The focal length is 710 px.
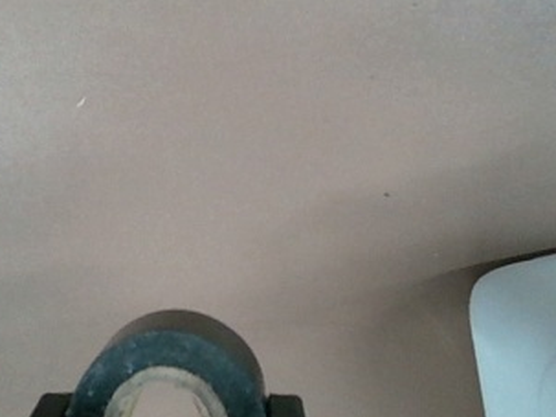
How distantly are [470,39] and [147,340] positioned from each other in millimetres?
198

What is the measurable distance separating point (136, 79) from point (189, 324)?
16.0 centimetres

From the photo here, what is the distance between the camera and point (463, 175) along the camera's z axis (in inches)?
11.59

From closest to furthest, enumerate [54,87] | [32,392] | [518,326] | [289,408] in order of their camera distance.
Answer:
[289,408] → [518,326] → [54,87] → [32,392]

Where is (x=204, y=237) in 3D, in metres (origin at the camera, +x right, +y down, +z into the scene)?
(-0.031, 0.012, 0.296)

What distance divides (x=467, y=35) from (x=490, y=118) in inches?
1.34

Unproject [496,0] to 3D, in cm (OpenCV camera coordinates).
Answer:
(8.4, -8.0, 28.1)

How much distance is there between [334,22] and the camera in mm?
281

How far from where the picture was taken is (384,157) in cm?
29.2

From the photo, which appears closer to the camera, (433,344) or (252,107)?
(252,107)

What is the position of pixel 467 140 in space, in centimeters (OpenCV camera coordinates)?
(7.5, -2.7, 29.2)

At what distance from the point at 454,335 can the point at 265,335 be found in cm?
7.9

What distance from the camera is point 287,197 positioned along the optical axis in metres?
0.294

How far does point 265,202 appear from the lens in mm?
294

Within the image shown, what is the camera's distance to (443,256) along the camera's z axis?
30.1cm

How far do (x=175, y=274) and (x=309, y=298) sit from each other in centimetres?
5.7

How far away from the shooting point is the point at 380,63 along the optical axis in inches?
11.20

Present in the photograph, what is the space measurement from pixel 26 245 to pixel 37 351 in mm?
48

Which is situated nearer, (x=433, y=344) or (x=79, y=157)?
(x=79, y=157)

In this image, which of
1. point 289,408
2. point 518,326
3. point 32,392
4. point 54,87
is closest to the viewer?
point 289,408

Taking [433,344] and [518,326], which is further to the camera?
[433,344]

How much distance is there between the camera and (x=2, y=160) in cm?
28.7

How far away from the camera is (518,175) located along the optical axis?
29.5cm
